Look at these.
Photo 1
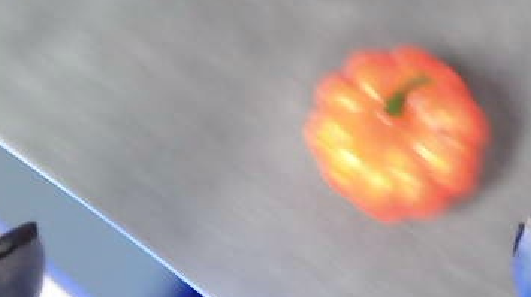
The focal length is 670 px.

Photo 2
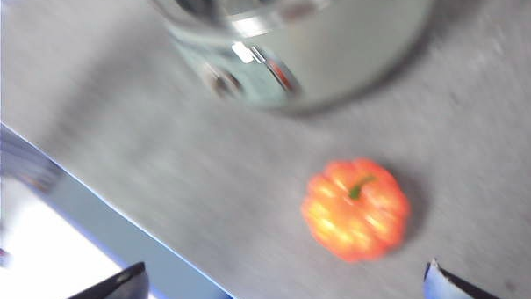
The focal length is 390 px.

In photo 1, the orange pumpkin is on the right.
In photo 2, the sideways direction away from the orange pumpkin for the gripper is left.
